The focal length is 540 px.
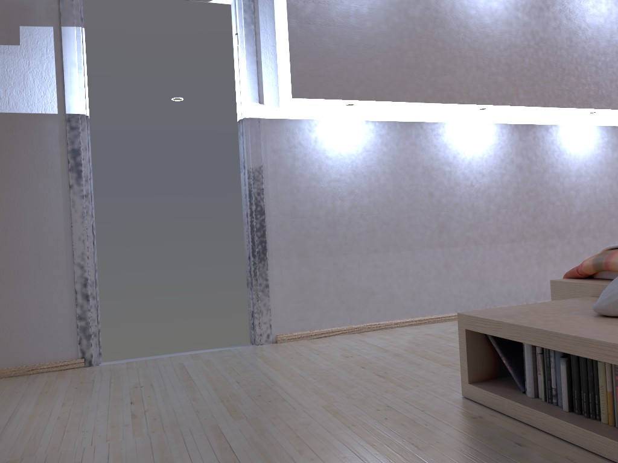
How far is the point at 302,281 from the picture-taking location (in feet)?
10.4

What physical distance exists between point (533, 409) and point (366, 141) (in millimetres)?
2070

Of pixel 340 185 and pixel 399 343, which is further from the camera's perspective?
pixel 340 185

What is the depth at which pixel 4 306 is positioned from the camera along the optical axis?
2638mm

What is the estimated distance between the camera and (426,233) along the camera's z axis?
3467mm

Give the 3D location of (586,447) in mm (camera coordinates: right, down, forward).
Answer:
(741, 576, 1429)

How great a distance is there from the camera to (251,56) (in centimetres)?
309

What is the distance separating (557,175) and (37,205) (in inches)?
133

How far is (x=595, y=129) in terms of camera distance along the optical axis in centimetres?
399

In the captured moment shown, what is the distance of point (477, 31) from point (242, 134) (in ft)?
5.34

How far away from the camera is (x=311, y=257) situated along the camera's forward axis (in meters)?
3.19

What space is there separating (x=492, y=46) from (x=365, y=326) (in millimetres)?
1947

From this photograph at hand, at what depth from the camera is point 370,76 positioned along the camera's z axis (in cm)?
311

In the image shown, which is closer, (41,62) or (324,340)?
(41,62)

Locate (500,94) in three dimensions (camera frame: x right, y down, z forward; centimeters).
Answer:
(122, -88, 342)

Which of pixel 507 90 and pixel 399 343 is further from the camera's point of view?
pixel 507 90

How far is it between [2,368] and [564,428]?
8.19 feet

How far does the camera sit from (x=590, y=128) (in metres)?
3.97

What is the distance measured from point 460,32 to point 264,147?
1436mm

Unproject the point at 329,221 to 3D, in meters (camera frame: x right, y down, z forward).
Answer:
(0.13, -0.06, 3.24)

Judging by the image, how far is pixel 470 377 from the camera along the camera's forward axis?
1908 millimetres

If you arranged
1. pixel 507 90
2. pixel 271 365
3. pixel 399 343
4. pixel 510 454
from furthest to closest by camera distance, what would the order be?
pixel 507 90, pixel 399 343, pixel 271 365, pixel 510 454

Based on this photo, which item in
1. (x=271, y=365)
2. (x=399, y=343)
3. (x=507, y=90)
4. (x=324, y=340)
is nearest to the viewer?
(x=271, y=365)
